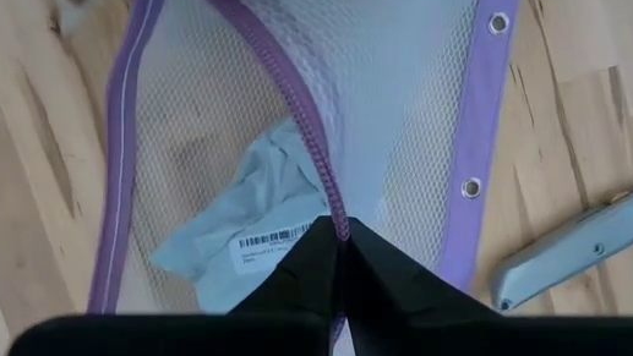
Prompt: What depth does the camera see the pale packet at (249, 235) at?
A) 19 in B) 10 in C) 37 in
Response: B

Prompt: Is the grey knife at (591, 241) nearer than 7 in to the camera or not?
A) No B) Yes
Response: A

Prompt: Find the distance between the pale packet at (249, 235) and the grey knife at (591, 241).
A) 17 in B) 9 in C) 33 in
Response: B

Prompt: How far does point (517, 83) lie from the point of view of this shot?
A) 11 in B) 7 in C) 24 in D) 16 in
Response: A

Prompt: From where the camera stands, is point (211, 184) or point (460, 292) closer?
A) point (460, 292) B) point (211, 184)
Response: A

Prompt: Quick one: depth of point (409, 89)?
A) 3 in B) 4 in C) 7 in D) 10 in
Response: D

